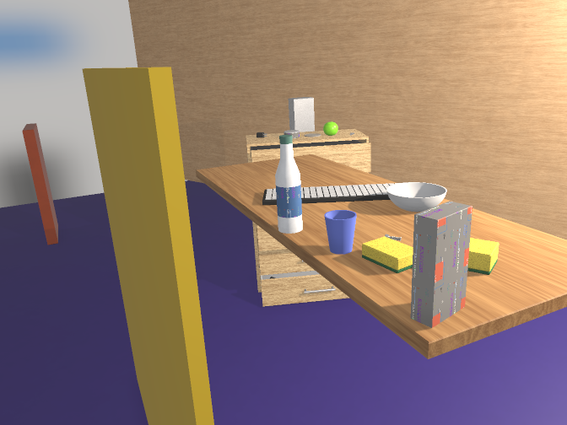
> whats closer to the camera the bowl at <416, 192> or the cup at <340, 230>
cup
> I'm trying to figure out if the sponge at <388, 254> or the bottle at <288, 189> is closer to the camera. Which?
sponge
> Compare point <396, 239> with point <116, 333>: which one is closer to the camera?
point <396, 239>
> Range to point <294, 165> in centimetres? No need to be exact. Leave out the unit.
110
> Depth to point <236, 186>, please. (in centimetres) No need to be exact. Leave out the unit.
159
